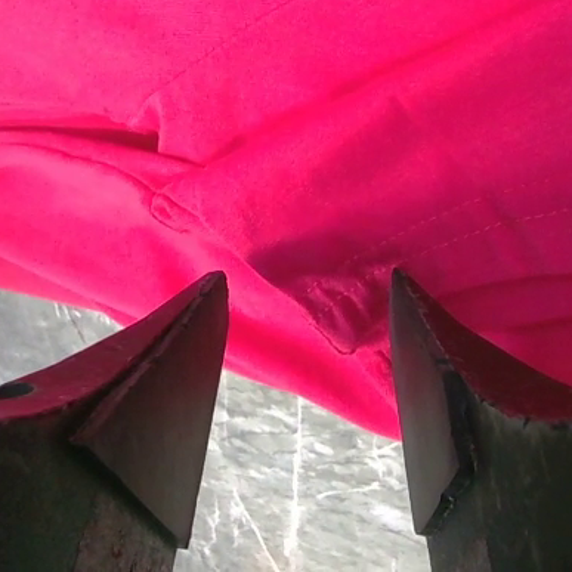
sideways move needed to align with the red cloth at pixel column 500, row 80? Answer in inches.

Approximately 1.6 inches to the right.

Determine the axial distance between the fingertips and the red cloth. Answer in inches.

0.6 inches in the pointing direction.

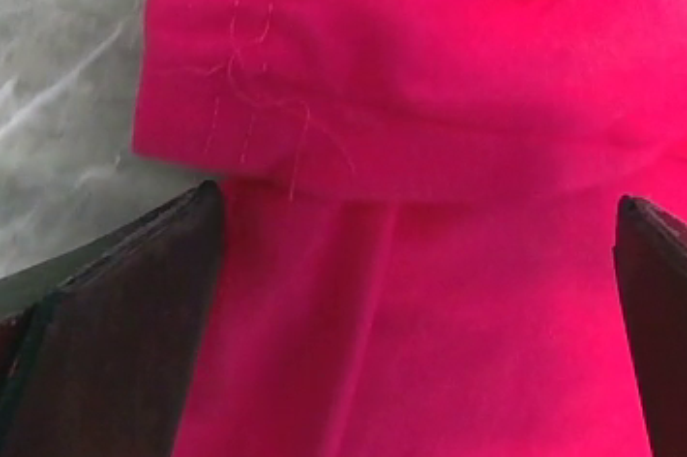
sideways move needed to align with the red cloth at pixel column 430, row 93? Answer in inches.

Approximately 0.1 inches to the right.

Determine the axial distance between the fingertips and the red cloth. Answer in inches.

0.9 inches in the pointing direction.

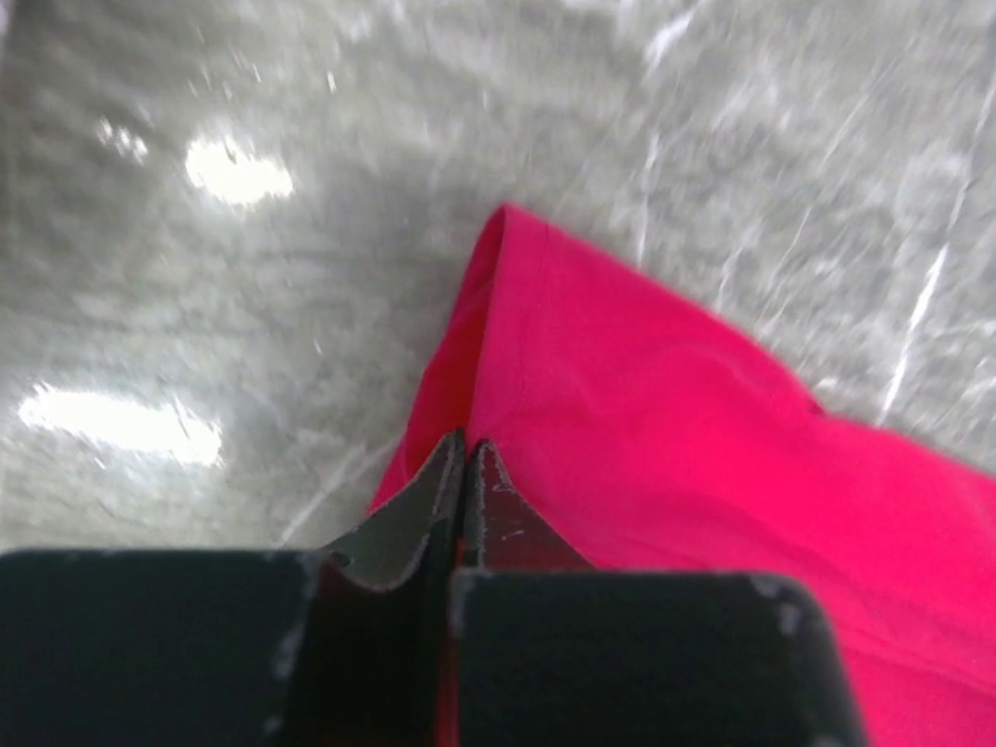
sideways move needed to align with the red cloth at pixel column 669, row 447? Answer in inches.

Approximately 2.6 inches to the right.

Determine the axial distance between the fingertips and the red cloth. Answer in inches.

1.3 inches in the pointing direction.

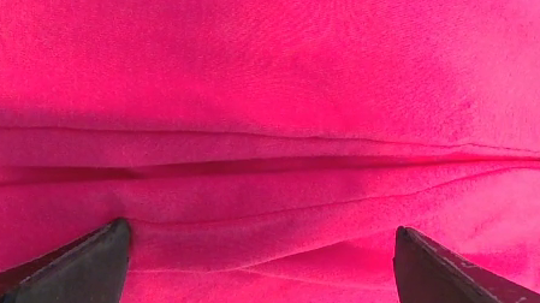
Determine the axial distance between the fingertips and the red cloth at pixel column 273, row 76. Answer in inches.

1.6 inches in the pointing direction.

